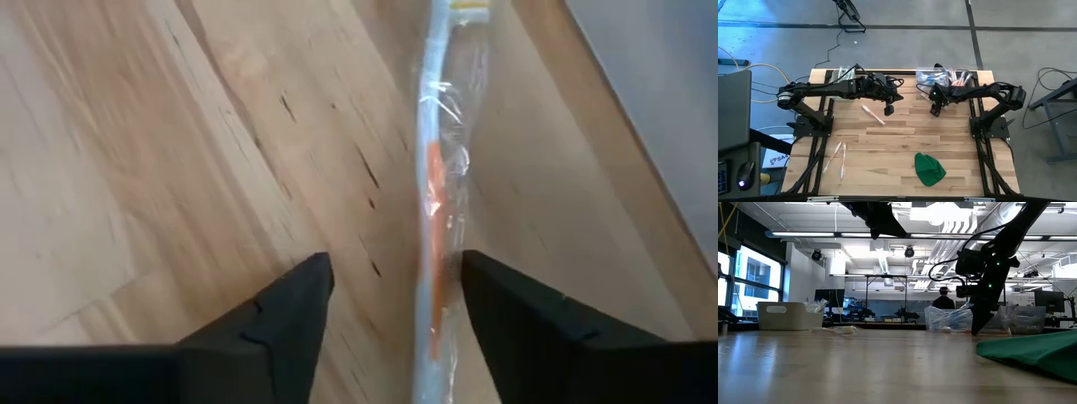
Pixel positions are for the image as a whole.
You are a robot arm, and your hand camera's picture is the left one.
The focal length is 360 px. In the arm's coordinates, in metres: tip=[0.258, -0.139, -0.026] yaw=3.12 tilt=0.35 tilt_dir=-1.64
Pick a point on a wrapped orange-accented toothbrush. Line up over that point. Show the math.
Wrapped orange-accented toothbrush: pixel (436, 213)
Going straight down, the gripper lands at: (401, 263)
Offset right in the picture ≈ 0.008 m
Offset up in the picture ≈ 0.015 m
Picture right, in the arm's axes = (cos(yaw), sin(yaw)) = (cos(3.12), sin(3.12)) = (-1.000, 0.022)
Picture up, in the arm's axes = (-sin(yaw), cos(yaw)) = (-0.022, -1.000)
Move = offset right × picture right + offset up × picture up = 0.008 × (-1.000, 0.022) + 0.015 × (-0.022, -1.000) = (-0.008, -0.015) m
Target = tip + move = (0.258, -0.139) + (-0.008, -0.015) = (0.250, -0.154) m
Length of the move = √((-0.008)² + (-0.015)²) = 0.017 m
Lined up before moving (within 0.02 m)? 0.017 < 0.02, so yes
